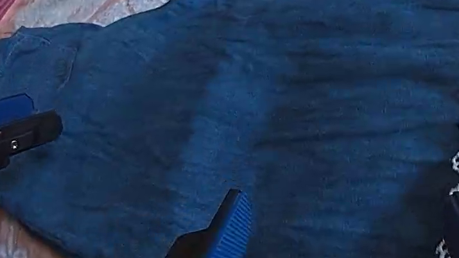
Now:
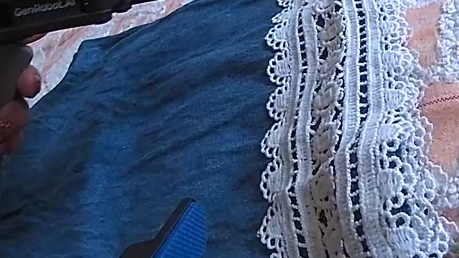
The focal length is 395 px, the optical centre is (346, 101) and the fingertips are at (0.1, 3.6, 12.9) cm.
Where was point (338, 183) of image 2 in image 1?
out of view
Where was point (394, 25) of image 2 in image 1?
out of view
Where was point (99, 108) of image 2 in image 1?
[221, 56]
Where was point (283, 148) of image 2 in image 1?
out of view
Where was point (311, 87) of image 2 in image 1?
out of view
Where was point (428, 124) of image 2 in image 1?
out of view
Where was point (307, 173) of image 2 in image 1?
out of view
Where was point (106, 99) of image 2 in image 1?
[233, 49]
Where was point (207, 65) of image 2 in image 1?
[387, 61]
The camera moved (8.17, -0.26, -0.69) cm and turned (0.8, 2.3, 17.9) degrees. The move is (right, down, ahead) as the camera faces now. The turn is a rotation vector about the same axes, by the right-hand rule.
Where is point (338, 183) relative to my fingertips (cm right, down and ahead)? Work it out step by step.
Same point in image 1: out of view, so can't triangulate
Depth ≈ 12.4 cm
Right of the camera = (x - centre x) × depth / focal length = (338 - 346) × 12.4 / 395 = -0.3 cm
Down from the camera = (y - centre y) × depth / focal length = (183 - 101) × 12.4 / 395 = 2.6 cm
From the fingertips = (right, down, depth) - fingertips = (-0.3, 2.6, 12.4) - (0.1, 3.6, 12.9) = (-0.4, -1.0, -0.5) cm
Would closing now pinch that exact spot? maybe
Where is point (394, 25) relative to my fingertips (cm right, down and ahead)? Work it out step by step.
Same point in image 1: out of view, so can't triangulate
Depth ≈ 16.4 cm
Right of the camera = (x - centre x) × depth / focal length = (394 - 346) × 16.4 / 395 = 2.0 cm
Down from the camera = (y - centre y) × depth / focal length = (25 - 101) × 16.4 / 395 = -3.2 cm
From the fingertips = (right, down, depth) - fingertips = (2.0, -3.2, 16.4) - (0.1, 3.6, 12.9) = (1.9, -6.8, 3.5) cm
Would closing now pinch that exact spot? no
